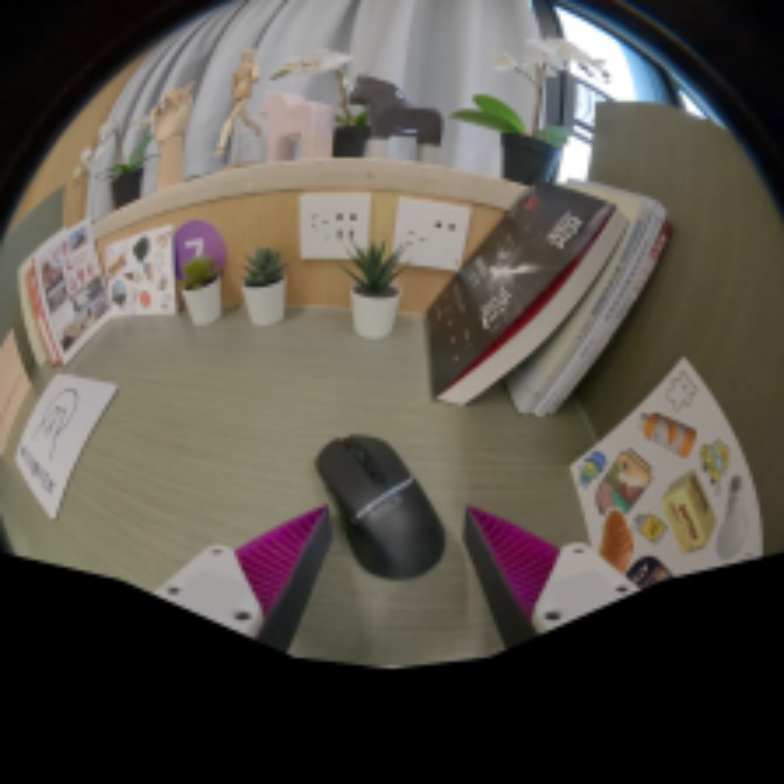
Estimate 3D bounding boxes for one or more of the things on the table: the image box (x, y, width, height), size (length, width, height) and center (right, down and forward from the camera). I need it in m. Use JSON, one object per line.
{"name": "black computer mouse", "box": [315, 434, 129, 144], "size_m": [0.102, 0.052, 0.037], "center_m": [-0.009, 0.073, 0.186]}

